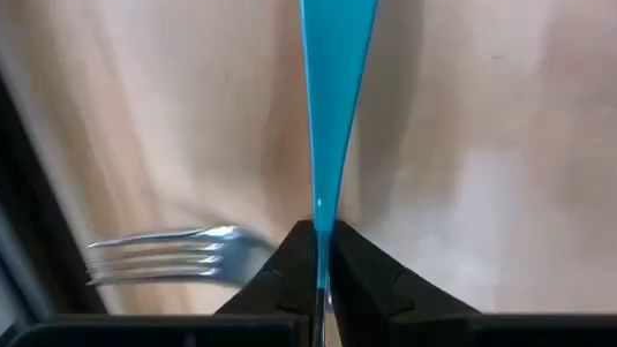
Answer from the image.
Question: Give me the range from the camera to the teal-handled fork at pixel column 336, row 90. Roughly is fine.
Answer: 8 cm

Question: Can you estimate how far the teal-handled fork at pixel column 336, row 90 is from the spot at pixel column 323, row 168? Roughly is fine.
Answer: 2 cm

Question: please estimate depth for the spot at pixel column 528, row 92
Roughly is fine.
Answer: 8 cm

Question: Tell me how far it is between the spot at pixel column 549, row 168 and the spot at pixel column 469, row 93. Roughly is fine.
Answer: 3 cm

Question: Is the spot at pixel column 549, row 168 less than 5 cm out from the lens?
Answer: no

